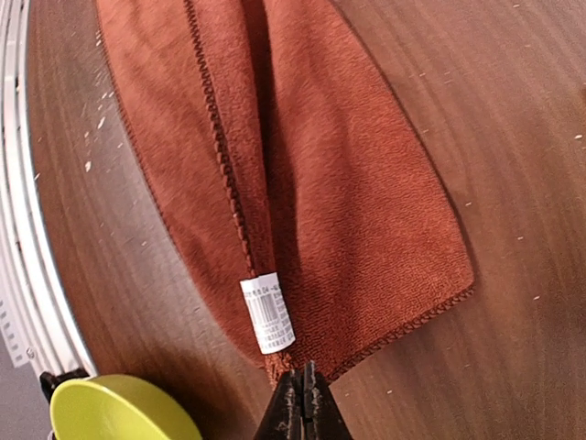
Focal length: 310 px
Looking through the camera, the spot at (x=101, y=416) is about 6.9 in away.
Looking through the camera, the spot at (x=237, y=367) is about 6.7 in away.
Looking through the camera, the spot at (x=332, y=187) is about 6.1 in away.
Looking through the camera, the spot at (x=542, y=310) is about 5.7 in away.
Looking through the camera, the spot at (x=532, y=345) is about 5.7 in away.
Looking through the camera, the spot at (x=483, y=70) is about 6.2 in away.
